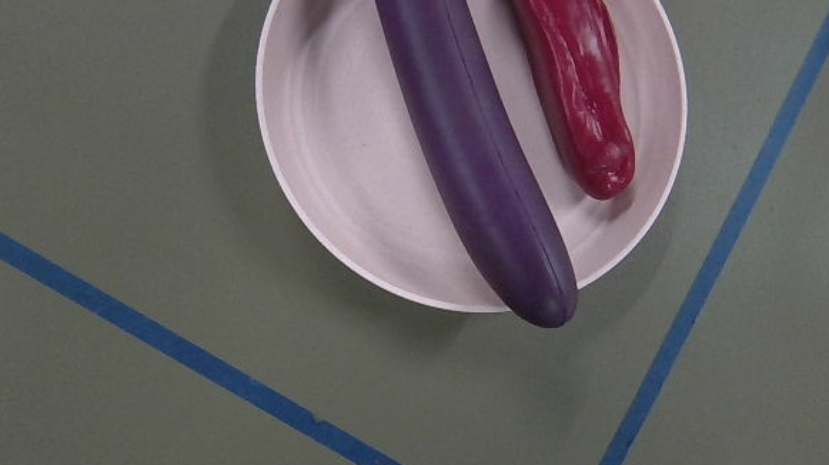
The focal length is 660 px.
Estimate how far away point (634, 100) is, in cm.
32.4
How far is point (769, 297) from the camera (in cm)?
33.6
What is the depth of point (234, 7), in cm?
31.5
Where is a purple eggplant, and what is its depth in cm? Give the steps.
Position in the image: (490, 191)
Opposite edges: (413, 125), (499, 92)
Size in pixels = sqrt((499 - 413)**2 + (125 - 92)**2) = 92 px
Real size ~ 3.8 cm
Distance = focal length * real size / size in pixels = 660 * 3.8 / 92 = 27.3 cm
